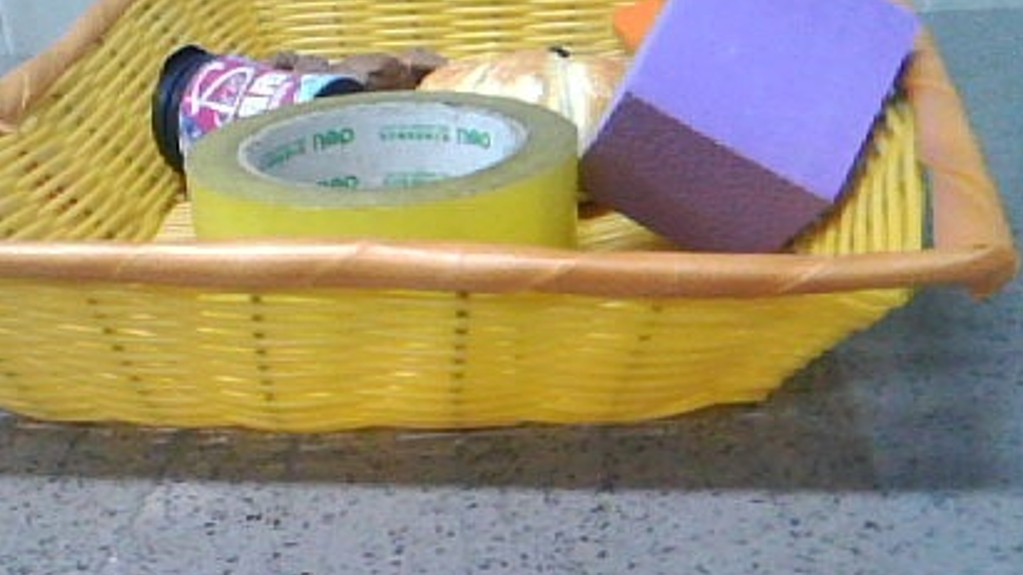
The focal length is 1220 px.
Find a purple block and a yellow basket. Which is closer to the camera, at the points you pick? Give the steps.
Purple block: at (745, 85), depth ≈ 31.4 cm
Yellow basket: at (349, 334), depth ≈ 28.2 cm
Comparison: 28.2 < 31.4
Closer: yellow basket
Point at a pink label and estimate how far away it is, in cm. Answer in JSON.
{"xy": [252, 85], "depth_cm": 44.2}
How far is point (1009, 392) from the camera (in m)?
0.311
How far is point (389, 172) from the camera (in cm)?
39.2
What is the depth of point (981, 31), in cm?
63.2
